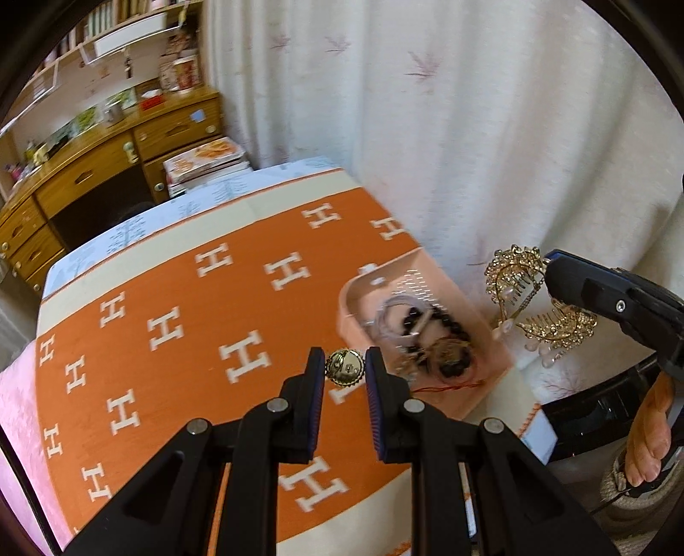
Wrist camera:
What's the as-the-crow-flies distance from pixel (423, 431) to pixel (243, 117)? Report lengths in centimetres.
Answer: approx. 94.4cm
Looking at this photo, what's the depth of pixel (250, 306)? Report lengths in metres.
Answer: approx. 0.297m
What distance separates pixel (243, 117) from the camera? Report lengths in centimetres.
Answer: approx. 69.3cm
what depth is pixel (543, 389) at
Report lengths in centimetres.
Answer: approx. 24.8cm
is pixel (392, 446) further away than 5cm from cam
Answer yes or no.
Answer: yes
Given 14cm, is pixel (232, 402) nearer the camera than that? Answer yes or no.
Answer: no
